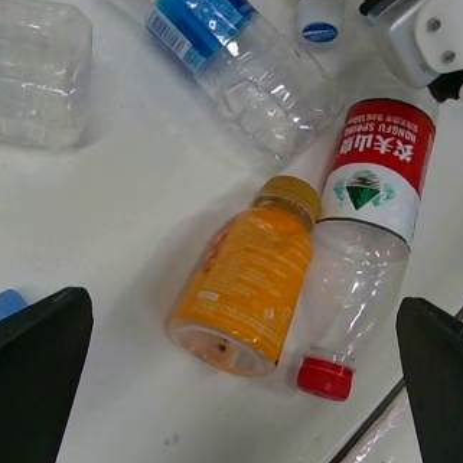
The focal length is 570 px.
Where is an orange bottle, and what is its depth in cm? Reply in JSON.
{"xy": [243, 270], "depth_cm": 30.0}
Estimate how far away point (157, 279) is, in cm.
33.7
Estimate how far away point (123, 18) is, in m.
0.36
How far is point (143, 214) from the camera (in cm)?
34.1
